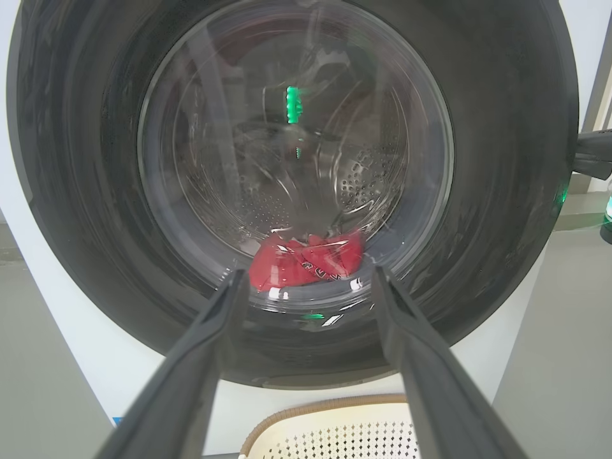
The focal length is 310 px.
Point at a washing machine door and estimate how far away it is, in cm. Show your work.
Location: (506, 190)
Edge pixels: (23, 194), (557, 194)
Span in the image = 557 - 23 = 534 px
True span: about 46.8 cm
Depth = focal length * true span / span in the image = 310 * 46.8 / 534 = 27.2 cm
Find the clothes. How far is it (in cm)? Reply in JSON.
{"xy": [305, 261], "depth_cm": 41.7}
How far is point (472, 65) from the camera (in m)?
0.252
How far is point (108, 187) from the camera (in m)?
0.293
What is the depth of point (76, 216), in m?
0.282
